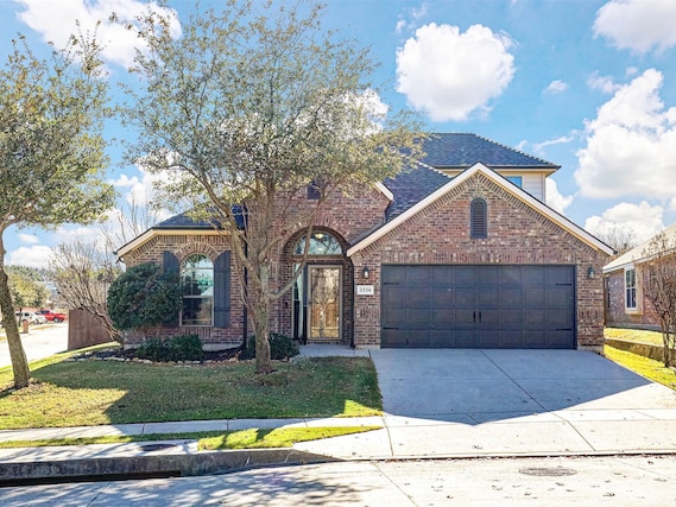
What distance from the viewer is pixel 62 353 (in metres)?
20.4

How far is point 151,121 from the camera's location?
11.9 metres

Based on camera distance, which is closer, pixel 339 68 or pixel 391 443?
pixel 391 443

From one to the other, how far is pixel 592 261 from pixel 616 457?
8.19 m

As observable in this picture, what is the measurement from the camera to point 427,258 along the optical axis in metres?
15.6

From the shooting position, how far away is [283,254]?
688 inches

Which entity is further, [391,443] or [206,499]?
[391,443]

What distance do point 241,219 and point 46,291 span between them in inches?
2194

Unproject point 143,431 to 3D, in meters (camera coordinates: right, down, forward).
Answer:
(-2.95, 2.70, 9.49)

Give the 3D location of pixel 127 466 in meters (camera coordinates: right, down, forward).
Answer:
(-2.68, 2.71, 8.00)

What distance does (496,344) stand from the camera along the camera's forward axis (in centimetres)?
1559

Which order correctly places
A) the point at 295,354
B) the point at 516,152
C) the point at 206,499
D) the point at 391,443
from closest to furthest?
the point at 206,499, the point at 391,443, the point at 295,354, the point at 516,152

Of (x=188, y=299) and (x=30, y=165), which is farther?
(x=188, y=299)

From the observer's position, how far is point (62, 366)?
15097 millimetres

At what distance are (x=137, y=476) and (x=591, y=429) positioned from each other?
21.5 ft

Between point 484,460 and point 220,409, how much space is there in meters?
4.66

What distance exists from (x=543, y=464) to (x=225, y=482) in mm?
3932

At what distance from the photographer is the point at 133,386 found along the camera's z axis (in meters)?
12.3

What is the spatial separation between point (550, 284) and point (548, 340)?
1.39m

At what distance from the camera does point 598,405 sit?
10.9 meters

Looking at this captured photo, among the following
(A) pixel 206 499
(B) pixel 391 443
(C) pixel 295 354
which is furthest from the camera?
(C) pixel 295 354

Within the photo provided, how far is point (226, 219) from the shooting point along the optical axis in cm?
1383

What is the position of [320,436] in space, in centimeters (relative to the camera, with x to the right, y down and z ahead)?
(-26, 264, 901)
